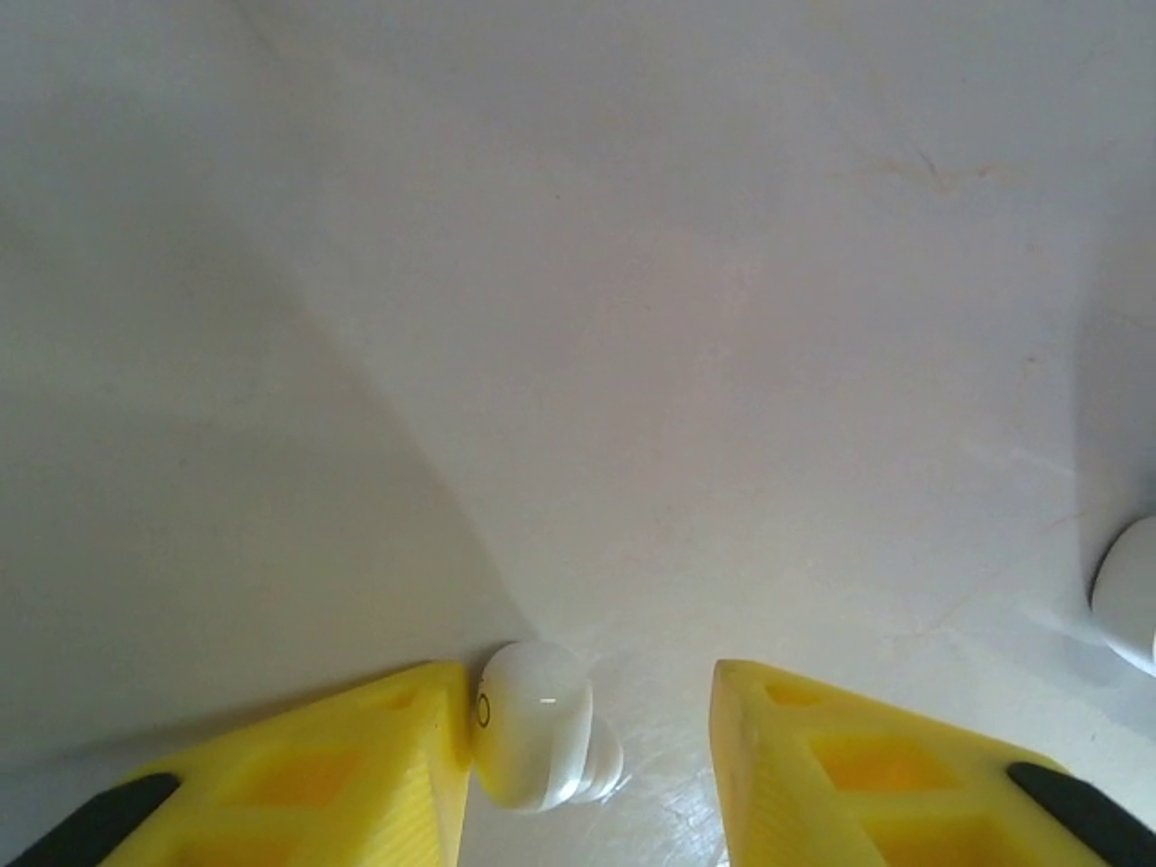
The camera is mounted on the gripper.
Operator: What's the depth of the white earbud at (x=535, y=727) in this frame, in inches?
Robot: 3 in
